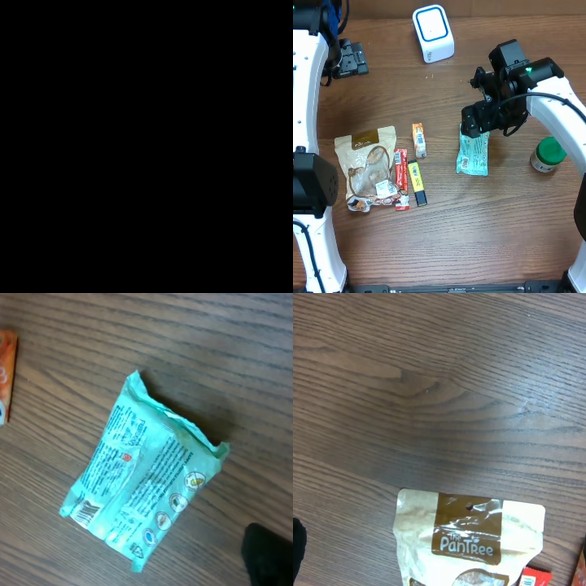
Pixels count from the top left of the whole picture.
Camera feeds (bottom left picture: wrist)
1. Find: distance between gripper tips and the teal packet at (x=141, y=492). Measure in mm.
roughly 81 millimeters
